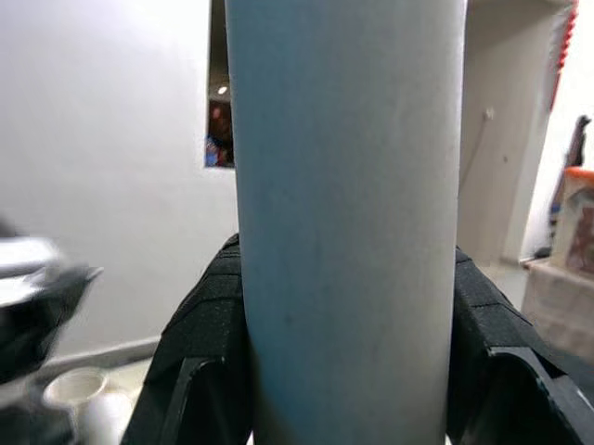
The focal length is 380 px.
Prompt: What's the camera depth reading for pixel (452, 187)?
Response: 2.4 inches

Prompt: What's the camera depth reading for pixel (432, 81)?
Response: 2.2 inches

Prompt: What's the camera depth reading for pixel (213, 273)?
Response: 2.9 inches

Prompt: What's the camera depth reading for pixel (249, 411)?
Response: 2.6 inches

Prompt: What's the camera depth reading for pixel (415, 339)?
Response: 2.3 inches

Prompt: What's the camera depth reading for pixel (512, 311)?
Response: 2.5 inches

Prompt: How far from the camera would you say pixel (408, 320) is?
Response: 2.3 inches

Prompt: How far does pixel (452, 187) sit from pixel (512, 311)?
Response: 1.0 inches

